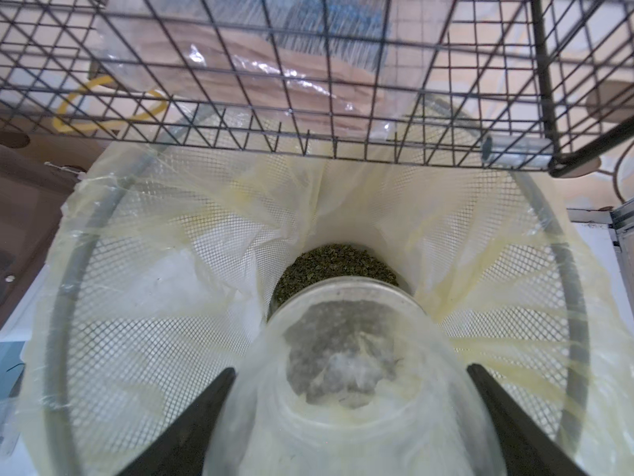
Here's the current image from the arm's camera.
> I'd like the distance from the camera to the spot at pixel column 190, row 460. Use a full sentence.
The camera sees the spot at pixel column 190, row 460 at a depth of 7.5 cm.
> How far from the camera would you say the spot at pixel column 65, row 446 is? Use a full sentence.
Seen from the camera, the spot at pixel column 65, row 446 lies at a depth of 15.1 cm.
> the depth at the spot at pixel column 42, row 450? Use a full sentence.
The distance from the camera to the spot at pixel column 42, row 450 is 14.6 cm.
